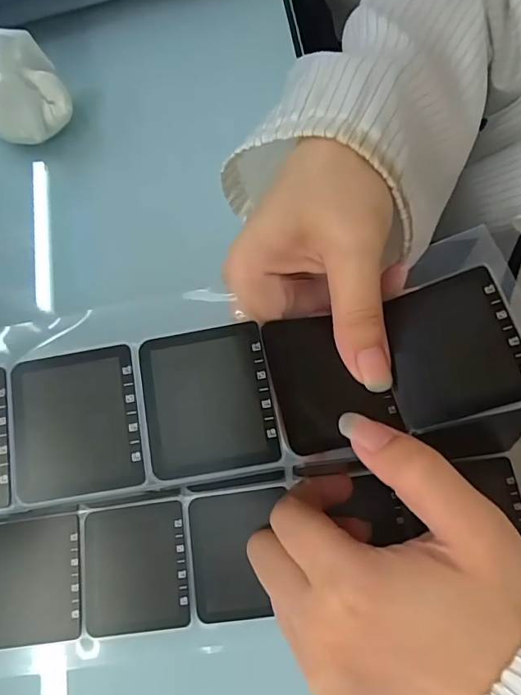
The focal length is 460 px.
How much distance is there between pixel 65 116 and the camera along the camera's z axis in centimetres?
28.9

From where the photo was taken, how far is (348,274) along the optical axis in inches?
6.99

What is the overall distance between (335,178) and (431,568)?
0.471 ft

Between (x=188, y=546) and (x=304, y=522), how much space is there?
0.245 feet

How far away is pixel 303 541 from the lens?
0.577 feet

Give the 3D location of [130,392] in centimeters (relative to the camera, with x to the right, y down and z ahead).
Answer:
(-5.3, 1.8, 18.4)

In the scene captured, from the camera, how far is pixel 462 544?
6.09 inches

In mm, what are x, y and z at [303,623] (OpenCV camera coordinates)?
(15, 100, 167)

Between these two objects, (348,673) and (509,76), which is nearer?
(348,673)

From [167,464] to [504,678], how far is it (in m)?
0.13

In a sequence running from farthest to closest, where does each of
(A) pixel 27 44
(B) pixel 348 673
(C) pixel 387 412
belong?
(A) pixel 27 44
(C) pixel 387 412
(B) pixel 348 673

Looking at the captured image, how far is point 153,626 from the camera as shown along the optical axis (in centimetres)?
21.4

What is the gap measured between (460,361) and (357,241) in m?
0.06

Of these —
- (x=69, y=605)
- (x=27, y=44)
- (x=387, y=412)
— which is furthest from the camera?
(x=27, y=44)

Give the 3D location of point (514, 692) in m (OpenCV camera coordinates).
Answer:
(0.077, 0.106, 0.145)

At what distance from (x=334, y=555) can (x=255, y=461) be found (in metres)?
0.04

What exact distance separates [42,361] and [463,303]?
17.4 cm

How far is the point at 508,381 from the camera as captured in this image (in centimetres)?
17.9

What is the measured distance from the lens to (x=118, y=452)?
0.586ft

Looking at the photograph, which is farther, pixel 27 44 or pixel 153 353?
pixel 27 44

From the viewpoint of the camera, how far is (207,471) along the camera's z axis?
0.18 metres

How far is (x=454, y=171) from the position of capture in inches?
10.42
